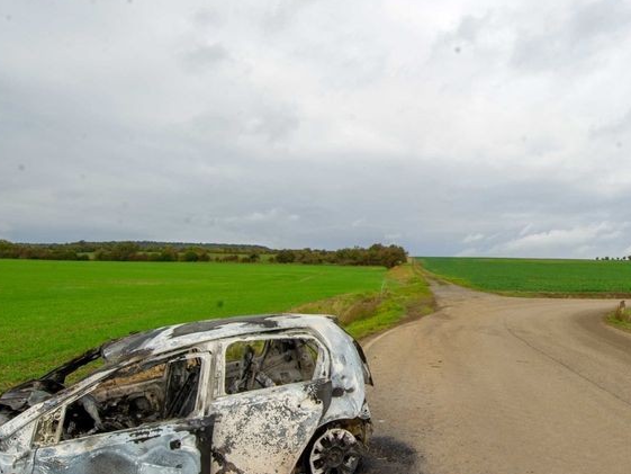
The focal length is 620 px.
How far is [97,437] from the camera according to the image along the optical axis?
5.49 metres

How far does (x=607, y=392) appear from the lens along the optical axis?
9.62m

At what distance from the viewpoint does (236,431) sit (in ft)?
19.3

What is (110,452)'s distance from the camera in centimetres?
548

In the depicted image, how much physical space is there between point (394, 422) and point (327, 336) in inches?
102

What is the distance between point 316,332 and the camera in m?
6.53

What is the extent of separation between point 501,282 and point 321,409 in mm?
46036

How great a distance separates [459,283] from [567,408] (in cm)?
4660

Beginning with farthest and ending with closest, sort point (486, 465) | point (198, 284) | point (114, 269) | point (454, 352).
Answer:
point (114, 269) > point (198, 284) > point (454, 352) > point (486, 465)

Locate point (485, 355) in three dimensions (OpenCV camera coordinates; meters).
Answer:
(3.94, 2.74, 13.85)

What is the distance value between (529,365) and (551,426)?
15.3 feet

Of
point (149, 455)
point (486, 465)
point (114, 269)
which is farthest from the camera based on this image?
point (114, 269)

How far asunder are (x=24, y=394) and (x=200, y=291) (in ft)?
119

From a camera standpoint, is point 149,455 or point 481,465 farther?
point 481,465

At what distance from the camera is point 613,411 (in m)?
8.39

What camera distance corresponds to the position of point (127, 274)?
2694 inches

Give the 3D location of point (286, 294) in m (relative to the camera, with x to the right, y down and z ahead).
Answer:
(-1.53, 3.55, 39.27)

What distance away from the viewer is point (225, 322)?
21.8 feet

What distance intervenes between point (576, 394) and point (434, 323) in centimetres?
1158

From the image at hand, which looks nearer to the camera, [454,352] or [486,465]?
[486,465]

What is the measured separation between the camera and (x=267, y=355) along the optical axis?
25.0 ft

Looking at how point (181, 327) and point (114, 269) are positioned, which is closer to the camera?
point (181, 327)

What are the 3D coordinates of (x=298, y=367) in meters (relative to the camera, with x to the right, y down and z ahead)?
(-0.14, 1.49, 7.28)
